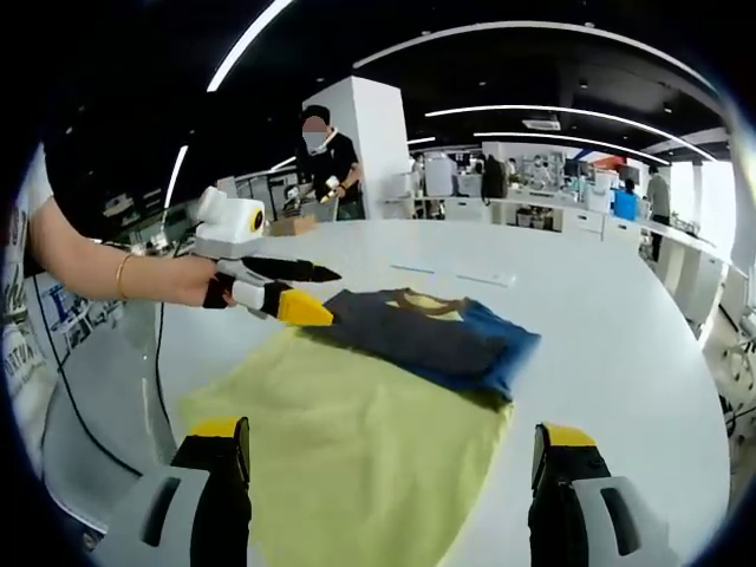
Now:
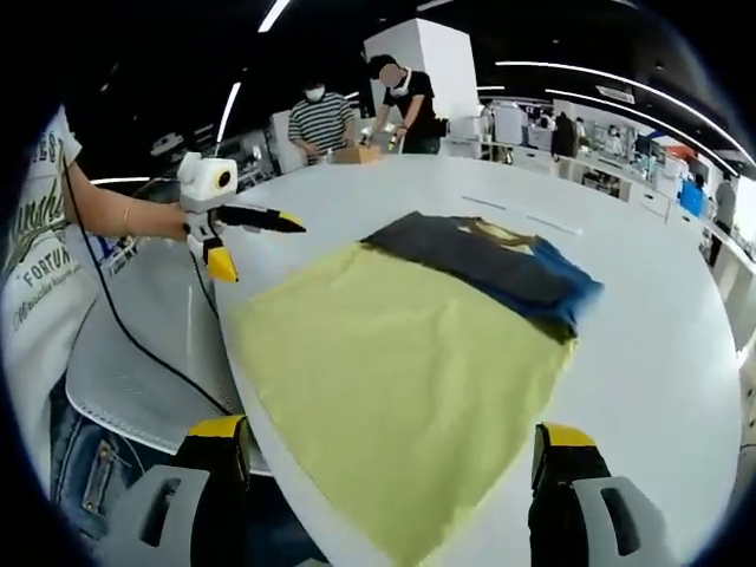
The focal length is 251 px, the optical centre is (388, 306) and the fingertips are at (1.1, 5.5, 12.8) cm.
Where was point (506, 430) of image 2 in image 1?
[444, 512]
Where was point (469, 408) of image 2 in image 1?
[406, 494]
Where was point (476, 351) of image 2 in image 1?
[407, 436]
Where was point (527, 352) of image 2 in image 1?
[459, 427]
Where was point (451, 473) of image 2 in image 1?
[397, 557]
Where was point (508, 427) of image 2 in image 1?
[447, 508]
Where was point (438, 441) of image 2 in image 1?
[379, 534]
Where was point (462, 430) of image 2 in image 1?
[401, 517]
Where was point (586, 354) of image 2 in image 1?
[525, 412]
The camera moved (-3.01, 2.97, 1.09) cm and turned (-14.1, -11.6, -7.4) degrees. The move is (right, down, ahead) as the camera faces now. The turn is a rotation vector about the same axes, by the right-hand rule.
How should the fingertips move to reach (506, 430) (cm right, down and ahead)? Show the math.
In image 1: (444, 512)
Lens distortion: too large to triangulate
Estimated depth ≈ 14.7 cm
Right of the camera ≈ 8.3 cm
Down from the camera ≈ 8.8 cm
Offset = (right, down, depth) - fingertips = (8.3, 8.8, 14.7) - (1.1, 5.5, 12.8) = (7.2, 3.3, 1.9) cm
Between the fingers? no
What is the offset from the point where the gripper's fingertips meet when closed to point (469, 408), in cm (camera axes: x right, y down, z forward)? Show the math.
In image 1: (406, 494)
Lens distortion: too large to triangulate
Estimated depth ≈ 16.9 cm
Right of the camera ≈ 6.1 cm
Down from the camera ≈ 7.6 cm
Offset = (right, down, depth) - fingertips = (6.1, 7.6, 16.9) - (1.1, 5.5, 12.8) = (5.0, 2.1, 4.1) cm
Between the fingers? no
